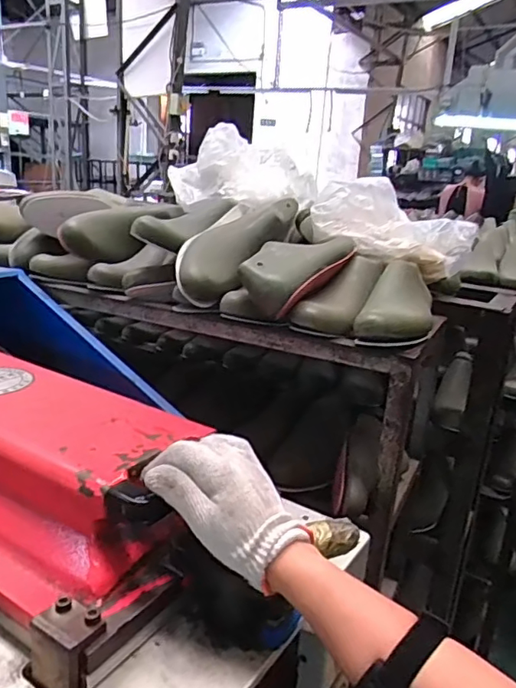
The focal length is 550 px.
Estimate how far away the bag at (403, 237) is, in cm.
95.0
